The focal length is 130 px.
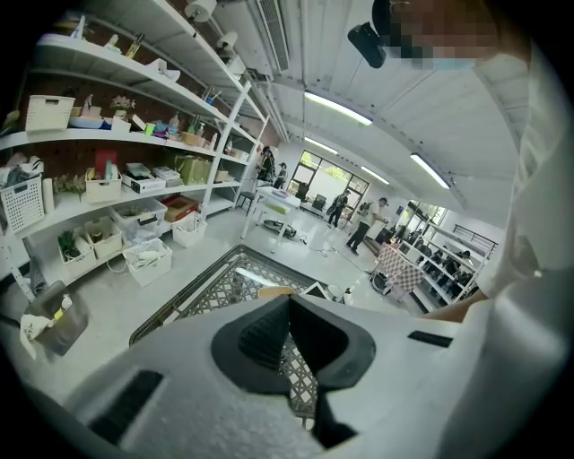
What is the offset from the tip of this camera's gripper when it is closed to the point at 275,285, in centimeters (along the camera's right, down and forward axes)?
(-5.7, 18.9, 44.5)

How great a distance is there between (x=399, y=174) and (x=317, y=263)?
401.8 cm

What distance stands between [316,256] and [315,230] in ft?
4.833

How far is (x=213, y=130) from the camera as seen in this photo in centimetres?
178.6

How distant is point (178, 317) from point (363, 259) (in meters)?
3.960

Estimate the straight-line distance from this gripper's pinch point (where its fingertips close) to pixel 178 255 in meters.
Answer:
1.520

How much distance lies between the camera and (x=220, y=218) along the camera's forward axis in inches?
85.80

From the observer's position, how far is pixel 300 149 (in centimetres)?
465.5

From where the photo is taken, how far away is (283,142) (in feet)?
15.456

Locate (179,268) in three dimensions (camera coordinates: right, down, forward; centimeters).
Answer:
(-98.8, 36.3, 103.1)

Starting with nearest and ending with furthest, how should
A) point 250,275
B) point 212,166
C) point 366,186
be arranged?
point 250,275 < point 212,166 < point 366,186

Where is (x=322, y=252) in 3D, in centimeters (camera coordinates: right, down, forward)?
(71.6, 47.5, 269.5)

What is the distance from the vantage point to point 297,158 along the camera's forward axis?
476.2 centimetres

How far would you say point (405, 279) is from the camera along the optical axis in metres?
1.850

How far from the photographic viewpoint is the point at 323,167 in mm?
4599

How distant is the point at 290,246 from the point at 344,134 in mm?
3422

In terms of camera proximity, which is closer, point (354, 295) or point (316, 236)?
point (354, 295)

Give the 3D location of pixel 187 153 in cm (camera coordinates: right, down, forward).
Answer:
(-109.6, -83.4, 118.3)

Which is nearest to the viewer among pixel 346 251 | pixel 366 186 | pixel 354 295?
pixel 354 295

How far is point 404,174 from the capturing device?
3.227 metres

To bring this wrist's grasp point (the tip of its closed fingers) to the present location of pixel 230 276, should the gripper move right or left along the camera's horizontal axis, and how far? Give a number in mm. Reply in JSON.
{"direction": "left", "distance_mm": 229}

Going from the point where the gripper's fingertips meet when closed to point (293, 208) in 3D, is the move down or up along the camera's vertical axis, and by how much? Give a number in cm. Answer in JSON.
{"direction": "up", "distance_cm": 31.9}

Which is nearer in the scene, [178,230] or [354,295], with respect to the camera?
[178,230]

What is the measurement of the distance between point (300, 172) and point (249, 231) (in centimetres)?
356.2

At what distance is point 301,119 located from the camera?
3.435m

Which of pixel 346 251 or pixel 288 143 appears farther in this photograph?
pixel 288 143

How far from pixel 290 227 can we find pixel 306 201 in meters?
2.479
